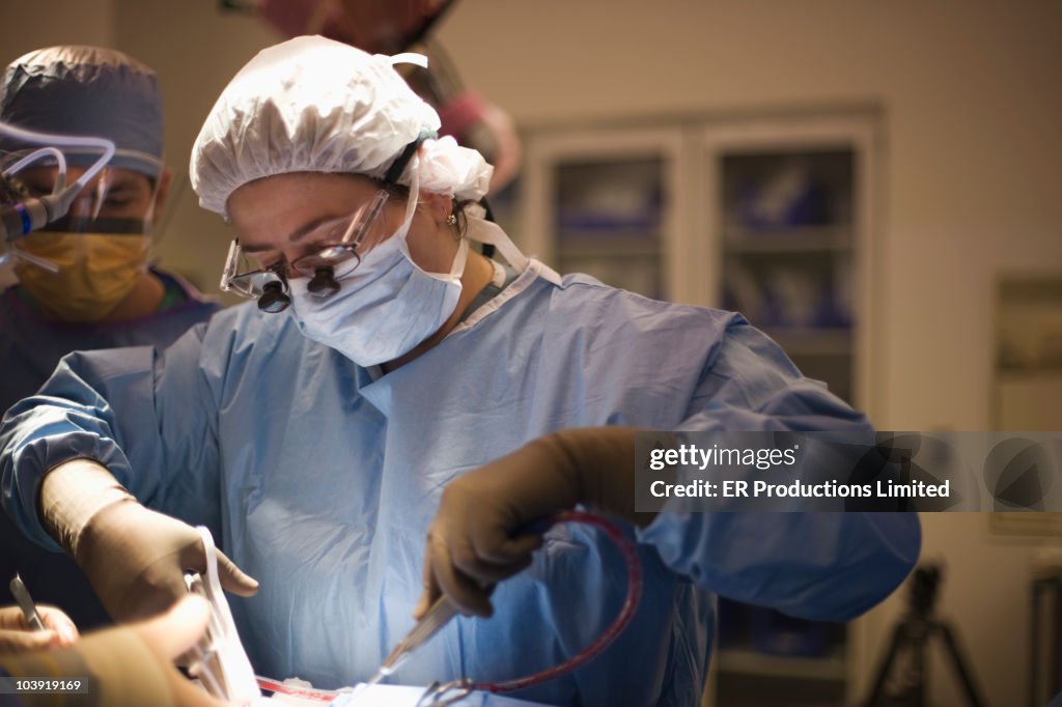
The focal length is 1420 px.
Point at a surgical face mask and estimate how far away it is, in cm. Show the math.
Pixel: (382, 302)
Opposite edges: (305, 334), (465, 265)
Span in the image = sqrt((465 - 305)^2 + (334 - 265)^2) = 174 px
Actual span: about 17.5 cm
Distance = focal length * actual span / span in the image = 1420 * 17.5 / 174 = 142.8 cm
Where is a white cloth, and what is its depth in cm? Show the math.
Pixel: (324, 124)
Opposite edges: (207, 118), (492, 167)
Span in the image = sqrt((492 - 207)^2 + (167 - 118)^2) = 289 px
Actual span: about 27.5 cm
Distance = focal length * actual span / span in the image = 1420 * 27.5 / 289 = 135.1 cm
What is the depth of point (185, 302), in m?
1.665
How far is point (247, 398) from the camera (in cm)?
150.0
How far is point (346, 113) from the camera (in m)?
1.335
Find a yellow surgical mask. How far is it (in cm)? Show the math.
Pixel: (83, 271)
Opposite edges: (18, 279), (146, 262)
Span in the image = sqrt((146 - 18)^2 + (279 - 262)^2) = 129 px
Actual span: about 13.5 cm
Distance = focal length * actual span / span in the image = 1420 * 13.5 / 129 = 148.6 cm
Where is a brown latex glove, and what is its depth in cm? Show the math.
Pixel: (516, 503)
Opposite edges: (414, 612), (633, 431)
Span in the image = sqrt((633 - 414)^2 + (612 - 431)^2) = 284 px
Actual span: about 24.1 cm
Distance = focal length * actual span / span in the image = 1420 * 24.1 / 284 = 120.5 cm
